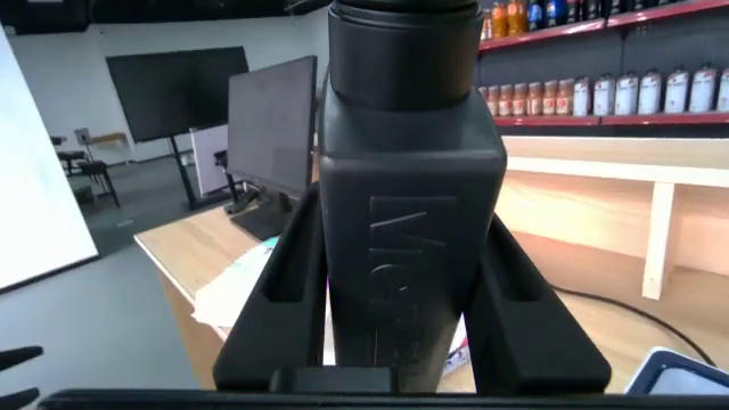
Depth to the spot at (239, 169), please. I'd estimate 107.1 cm.
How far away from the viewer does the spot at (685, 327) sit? Somewhere near 40.6 cm.
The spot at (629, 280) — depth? Close to 49.3 cm.
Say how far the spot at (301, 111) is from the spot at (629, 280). Looks like 64.3 cm.
